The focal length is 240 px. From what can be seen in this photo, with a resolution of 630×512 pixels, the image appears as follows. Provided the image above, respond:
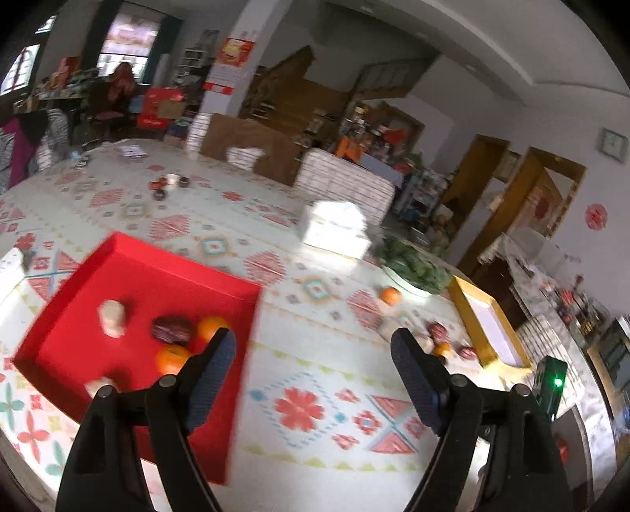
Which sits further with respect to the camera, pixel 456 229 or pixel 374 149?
pixel 456 229

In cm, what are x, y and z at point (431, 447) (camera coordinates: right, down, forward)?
(15.4, 23.7, 22.2)

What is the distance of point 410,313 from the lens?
45.1cm

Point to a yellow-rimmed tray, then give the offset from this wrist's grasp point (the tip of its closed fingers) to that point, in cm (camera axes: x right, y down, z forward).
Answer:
[469, 307], offset (38.9, 7.0, 38.1)

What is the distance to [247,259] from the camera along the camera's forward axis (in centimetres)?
37.9

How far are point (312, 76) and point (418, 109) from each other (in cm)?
213.0

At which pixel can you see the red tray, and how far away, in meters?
(130,276), 0.244 meters

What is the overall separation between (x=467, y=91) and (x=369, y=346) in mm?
4714

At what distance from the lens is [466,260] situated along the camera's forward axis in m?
2.52

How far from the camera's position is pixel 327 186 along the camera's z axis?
0.94 metres

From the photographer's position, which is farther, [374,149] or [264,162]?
[374,149]

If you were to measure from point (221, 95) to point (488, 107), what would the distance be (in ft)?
13.61

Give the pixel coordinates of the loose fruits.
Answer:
(443, 339)

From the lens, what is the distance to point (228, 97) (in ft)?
6.29

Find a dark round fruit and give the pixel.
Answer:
(172, 330)

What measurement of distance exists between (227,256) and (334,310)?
0.19m

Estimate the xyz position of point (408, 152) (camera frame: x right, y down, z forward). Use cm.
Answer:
(186.2, -221.4, 411.7)

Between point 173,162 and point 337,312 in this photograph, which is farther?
point 173,162

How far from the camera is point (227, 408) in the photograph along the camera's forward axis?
190 mm

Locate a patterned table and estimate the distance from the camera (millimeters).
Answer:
[315, 410], 227 millimeters

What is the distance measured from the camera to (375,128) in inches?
108.27

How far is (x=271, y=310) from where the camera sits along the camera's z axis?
1.046 ft
